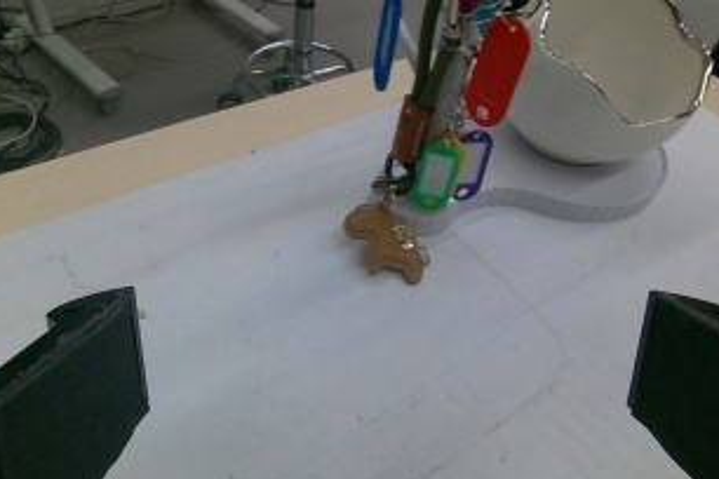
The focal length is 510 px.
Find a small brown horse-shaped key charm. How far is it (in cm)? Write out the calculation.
Pixel: (386, 240)
Edges: (367, 204), (404, 280)
Apparent size = √((404 − 367)² + (280 − 204)²) = 85 px
True size ≈ 5.1 cm
Depth = focal length × true size ÷ apparent size = 510 × 5.1 ÷ 85 = 30.6 cm
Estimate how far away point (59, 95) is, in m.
1.398
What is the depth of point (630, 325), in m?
0.297
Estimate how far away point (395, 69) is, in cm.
48.8
